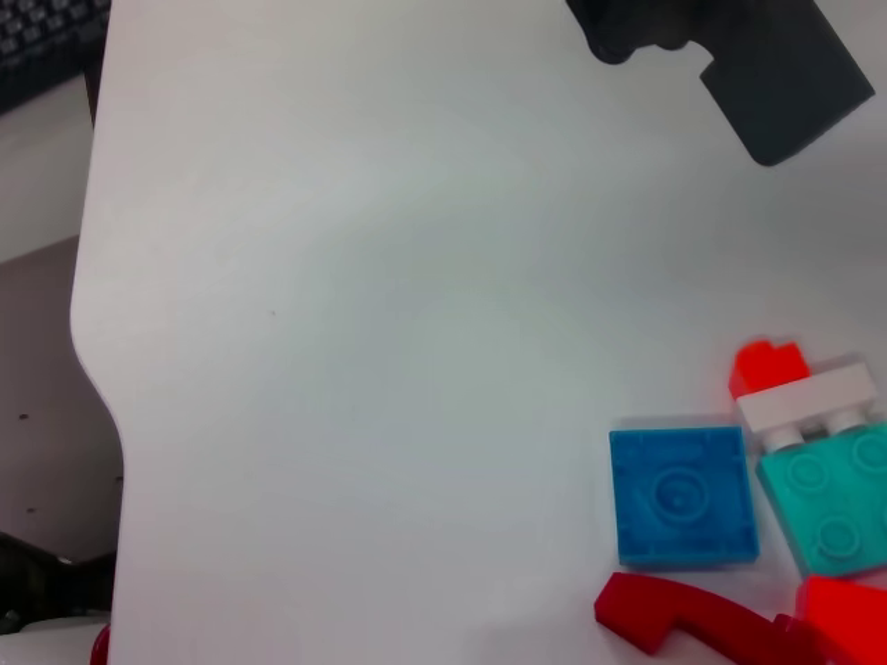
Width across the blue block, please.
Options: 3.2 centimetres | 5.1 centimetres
3.2 centimetres
